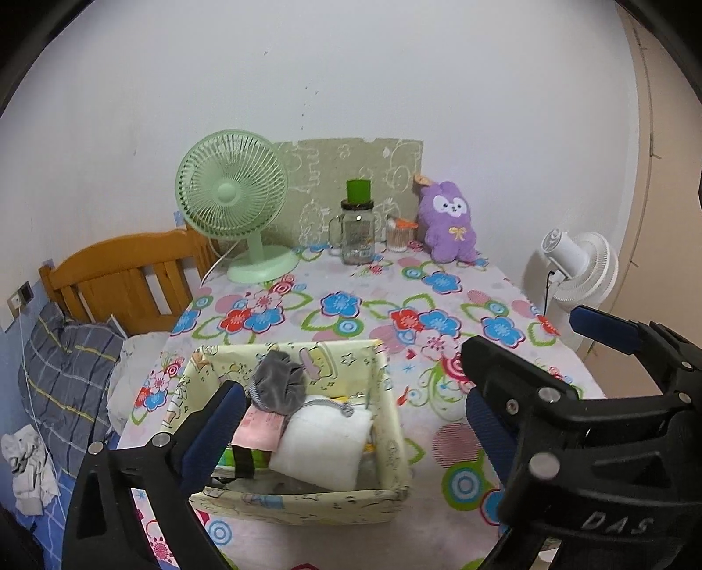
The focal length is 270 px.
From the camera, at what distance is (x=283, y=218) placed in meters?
0.671

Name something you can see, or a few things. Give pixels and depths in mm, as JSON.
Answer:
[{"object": "pink cloth", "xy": [259, 432], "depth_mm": 209}, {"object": "grey sock", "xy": [279, 386], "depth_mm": 220}, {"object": "folded white cloth", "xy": [325, 443], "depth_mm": 203}, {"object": "fabric storage box", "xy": [307, 504], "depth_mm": 134}, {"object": "purple plush toy", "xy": [445, 224], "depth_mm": 594}]

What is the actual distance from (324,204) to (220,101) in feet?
1.330

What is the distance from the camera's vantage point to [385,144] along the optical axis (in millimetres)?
588

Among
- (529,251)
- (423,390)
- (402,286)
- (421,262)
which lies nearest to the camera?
(423,390)

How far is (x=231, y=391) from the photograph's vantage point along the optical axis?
10.2 cm

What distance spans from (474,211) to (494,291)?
12.59 inches

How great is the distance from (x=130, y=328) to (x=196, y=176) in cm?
73.9

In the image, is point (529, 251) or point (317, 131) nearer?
point (317, 131)

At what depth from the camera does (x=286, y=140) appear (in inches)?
21.89

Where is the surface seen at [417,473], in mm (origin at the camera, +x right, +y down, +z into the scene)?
(65, 170, 233)

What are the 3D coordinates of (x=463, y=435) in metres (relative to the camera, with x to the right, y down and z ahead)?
(0.124, 0.146, 0.265)

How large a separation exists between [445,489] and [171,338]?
48.1 centimetres

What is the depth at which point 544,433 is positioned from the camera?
5.1 centimetres

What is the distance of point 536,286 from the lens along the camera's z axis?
0.888 metres

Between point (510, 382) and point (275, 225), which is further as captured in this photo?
point (275, 225)

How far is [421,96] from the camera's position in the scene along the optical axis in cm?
51.2

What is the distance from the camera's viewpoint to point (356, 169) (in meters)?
0.621
